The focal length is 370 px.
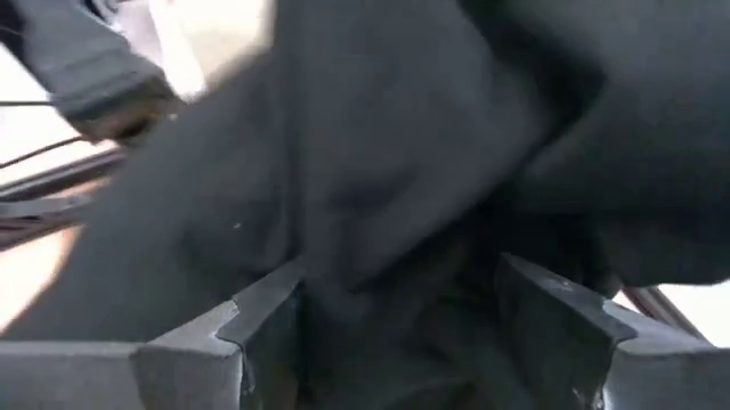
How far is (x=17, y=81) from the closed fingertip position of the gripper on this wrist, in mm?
755

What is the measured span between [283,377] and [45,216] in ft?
1.446

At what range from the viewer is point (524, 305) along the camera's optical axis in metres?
0.088

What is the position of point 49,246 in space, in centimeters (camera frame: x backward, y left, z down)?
(-38.7, 34.3, 4.2)

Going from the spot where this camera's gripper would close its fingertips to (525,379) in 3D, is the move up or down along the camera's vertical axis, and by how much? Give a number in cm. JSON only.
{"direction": "down", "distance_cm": 2.3}

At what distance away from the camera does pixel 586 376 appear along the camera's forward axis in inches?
2.65

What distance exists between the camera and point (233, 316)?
67mm

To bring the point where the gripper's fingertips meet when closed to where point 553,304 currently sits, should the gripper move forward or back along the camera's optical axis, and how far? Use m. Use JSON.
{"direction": "back", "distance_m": 0.033}

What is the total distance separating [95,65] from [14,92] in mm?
420

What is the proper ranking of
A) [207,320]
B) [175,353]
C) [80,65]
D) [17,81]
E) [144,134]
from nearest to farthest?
[175,353], [207,320], [80,65], [144,134], [17,81]

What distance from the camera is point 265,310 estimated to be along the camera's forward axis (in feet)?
0.227

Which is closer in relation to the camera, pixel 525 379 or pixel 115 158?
pixel 525 379

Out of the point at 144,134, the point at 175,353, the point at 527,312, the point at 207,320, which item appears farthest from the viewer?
the point at 144,134

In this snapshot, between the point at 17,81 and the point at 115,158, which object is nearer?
the point at 115,158

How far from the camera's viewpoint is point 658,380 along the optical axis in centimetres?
5.2

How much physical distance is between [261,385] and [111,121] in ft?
1.096

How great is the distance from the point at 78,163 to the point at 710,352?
533 mm

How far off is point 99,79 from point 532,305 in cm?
35.8

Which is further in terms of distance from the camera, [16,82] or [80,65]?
[16,82]

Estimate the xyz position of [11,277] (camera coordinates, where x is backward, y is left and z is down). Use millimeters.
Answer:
(-369, 365, 72)

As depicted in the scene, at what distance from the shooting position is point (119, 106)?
0.307 meters

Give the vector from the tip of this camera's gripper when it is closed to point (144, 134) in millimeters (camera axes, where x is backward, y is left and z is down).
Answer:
(-239, 227, -88)

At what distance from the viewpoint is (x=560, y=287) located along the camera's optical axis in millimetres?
79

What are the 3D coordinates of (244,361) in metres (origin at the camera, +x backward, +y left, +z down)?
(-0.059, 0.020, 0.025)

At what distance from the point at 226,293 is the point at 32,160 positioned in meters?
0.477

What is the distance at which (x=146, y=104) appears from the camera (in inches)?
12.53

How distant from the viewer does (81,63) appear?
29.1cm
